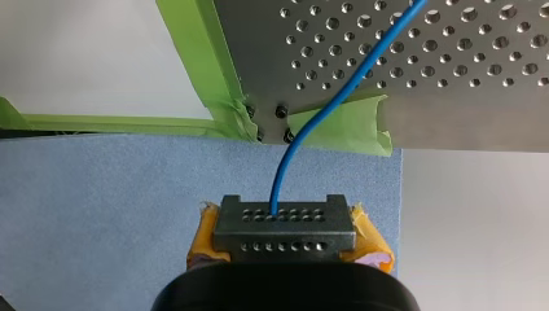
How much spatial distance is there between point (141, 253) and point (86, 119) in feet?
0.697

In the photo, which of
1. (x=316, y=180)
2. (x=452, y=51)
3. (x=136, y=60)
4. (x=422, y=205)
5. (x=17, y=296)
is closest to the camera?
(x=452, y=51)

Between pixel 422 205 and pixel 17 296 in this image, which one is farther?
pixel 17 296

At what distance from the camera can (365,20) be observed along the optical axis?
25.0 cm

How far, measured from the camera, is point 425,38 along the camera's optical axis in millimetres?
251

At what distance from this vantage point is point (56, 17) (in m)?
0.316

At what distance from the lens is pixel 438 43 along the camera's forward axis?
0.251m

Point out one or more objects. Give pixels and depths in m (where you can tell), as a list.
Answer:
- blue sheet (97, 195): 0.487 m
- blue cable (311, 123)

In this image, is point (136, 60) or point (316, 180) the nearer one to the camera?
point (136, 60)

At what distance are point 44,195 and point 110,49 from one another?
0.268 meters

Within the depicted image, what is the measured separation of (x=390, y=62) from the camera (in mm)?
270

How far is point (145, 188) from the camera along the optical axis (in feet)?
1.546

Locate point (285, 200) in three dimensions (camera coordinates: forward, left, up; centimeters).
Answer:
(45.2, -1.1, -3.9)

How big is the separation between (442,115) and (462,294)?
482mm

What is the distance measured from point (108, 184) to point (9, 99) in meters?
0.137

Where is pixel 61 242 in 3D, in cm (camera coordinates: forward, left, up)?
(54.9, 30.1, -10.7)

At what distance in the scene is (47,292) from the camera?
0.628m

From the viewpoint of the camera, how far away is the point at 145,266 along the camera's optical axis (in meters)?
0.562
